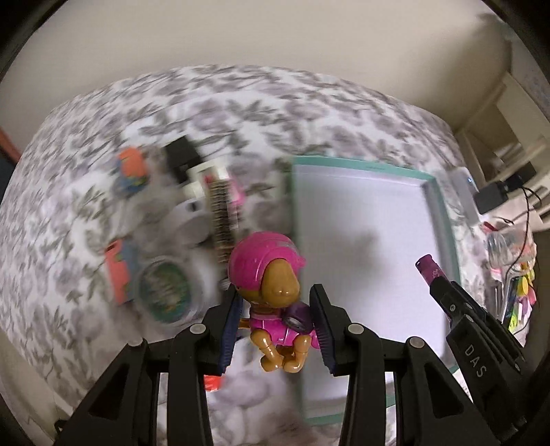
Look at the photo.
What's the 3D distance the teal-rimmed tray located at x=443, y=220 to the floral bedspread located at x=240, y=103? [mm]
362

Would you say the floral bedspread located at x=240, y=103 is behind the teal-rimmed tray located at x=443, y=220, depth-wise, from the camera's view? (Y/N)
Y.

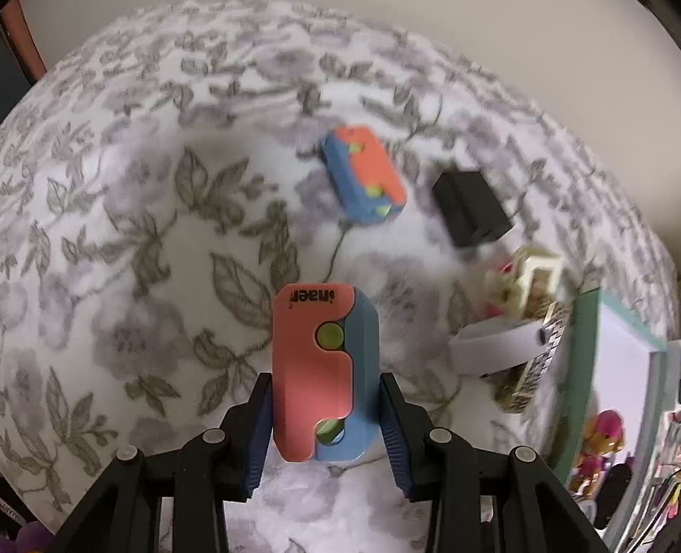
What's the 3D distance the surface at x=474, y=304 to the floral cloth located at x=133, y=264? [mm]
230

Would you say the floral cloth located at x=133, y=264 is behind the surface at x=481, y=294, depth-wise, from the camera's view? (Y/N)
N.

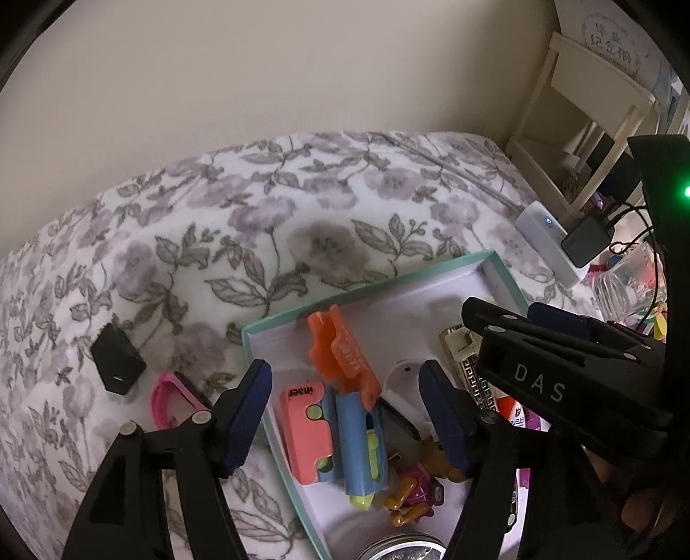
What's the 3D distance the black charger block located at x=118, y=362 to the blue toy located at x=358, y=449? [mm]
195

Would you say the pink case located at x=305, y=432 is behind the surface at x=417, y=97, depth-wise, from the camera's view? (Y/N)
N.

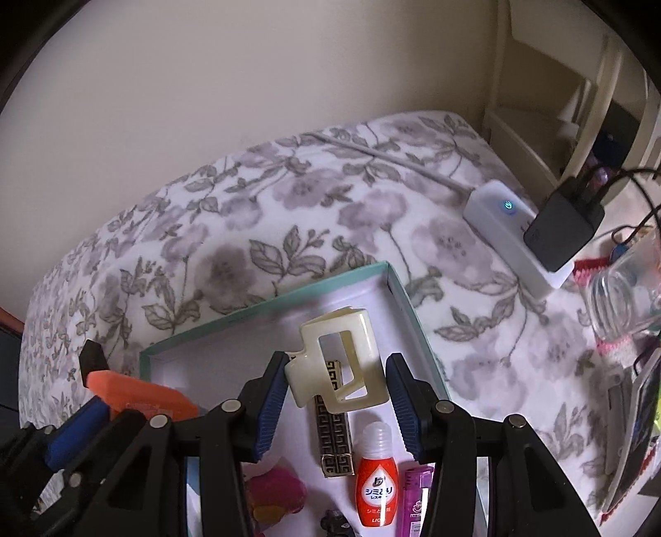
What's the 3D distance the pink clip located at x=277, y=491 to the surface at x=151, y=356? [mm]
162

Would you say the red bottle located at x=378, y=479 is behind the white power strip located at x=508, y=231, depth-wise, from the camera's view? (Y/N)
N.

